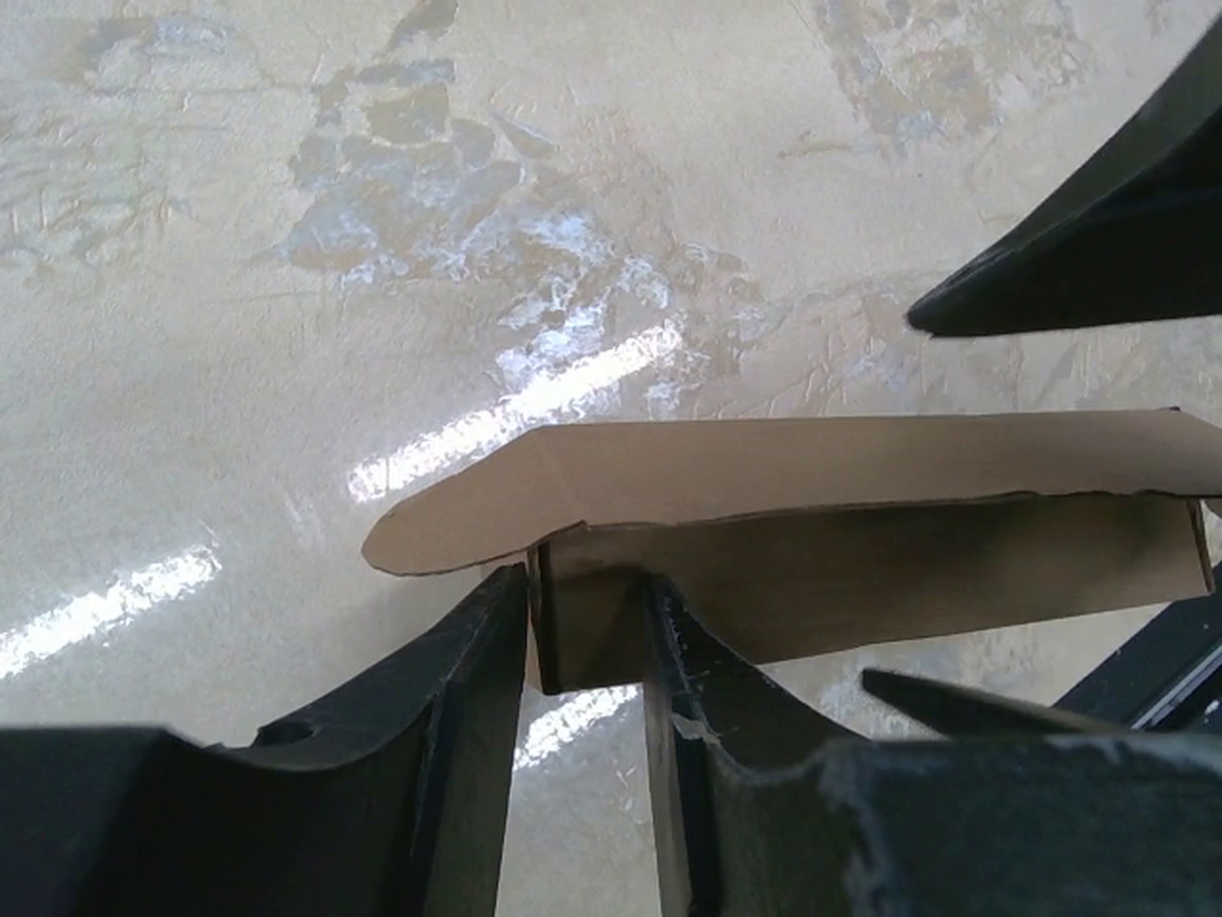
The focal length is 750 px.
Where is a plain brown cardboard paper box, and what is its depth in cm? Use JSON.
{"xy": [812, 535], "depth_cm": 16.4}
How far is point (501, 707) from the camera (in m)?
0.12
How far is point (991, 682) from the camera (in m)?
0.28
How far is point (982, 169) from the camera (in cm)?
31.6
